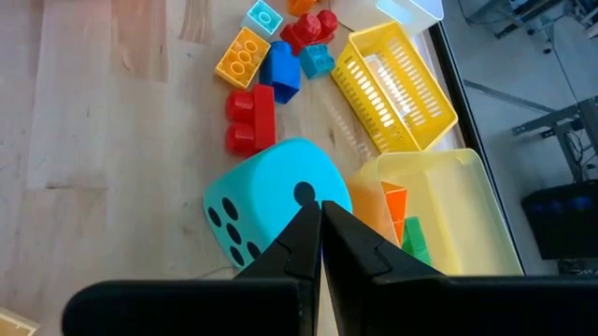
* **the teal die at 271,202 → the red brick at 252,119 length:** 10.4 cm.
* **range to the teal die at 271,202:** 18.8 cm.
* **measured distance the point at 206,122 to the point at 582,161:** 316.6 cm.
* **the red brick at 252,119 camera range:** 26.7 cm.
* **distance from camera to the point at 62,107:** 21.7 cm.
